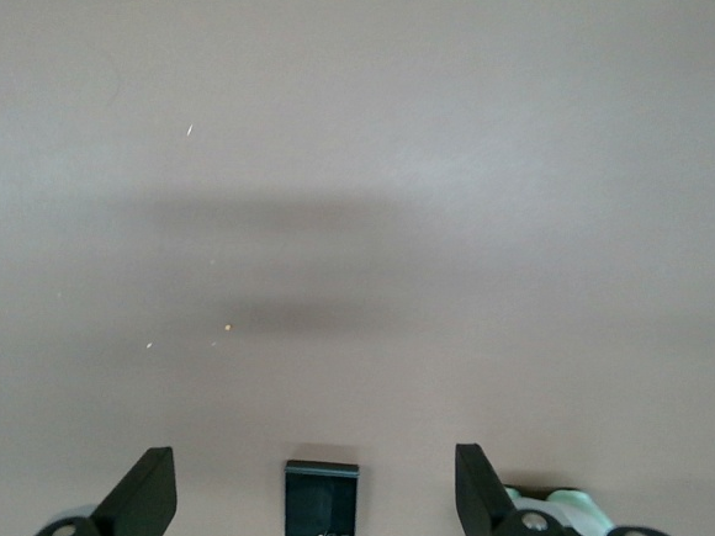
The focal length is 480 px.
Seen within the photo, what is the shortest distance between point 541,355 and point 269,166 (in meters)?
0.295

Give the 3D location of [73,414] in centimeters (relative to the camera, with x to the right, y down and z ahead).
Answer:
(-28.6, 14.8, 46.6)

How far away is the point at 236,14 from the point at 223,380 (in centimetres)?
32.5

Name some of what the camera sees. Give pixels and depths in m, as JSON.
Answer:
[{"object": "phone", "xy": [321, 502], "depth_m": 0.451}]

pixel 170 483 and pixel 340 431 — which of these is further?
pixel 340 431

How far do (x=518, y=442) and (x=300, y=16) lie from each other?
0.425m

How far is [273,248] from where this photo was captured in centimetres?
42.9

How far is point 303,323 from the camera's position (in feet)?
1.438

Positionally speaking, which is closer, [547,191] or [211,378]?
[547,191]

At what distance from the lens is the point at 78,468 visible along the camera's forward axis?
47.6 centimetres

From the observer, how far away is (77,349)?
0.455 m

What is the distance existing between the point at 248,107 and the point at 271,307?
0.177 metres

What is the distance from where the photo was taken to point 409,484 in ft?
1.505

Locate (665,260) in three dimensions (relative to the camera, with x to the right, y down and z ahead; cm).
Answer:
(26.4, -0.6, 41.2)

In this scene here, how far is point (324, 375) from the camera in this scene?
446 millimetres

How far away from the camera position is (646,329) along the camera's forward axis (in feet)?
1.384

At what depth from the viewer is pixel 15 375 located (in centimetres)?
46.3

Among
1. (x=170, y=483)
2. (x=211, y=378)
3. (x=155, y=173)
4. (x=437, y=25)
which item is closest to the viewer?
(x=170, y=483)
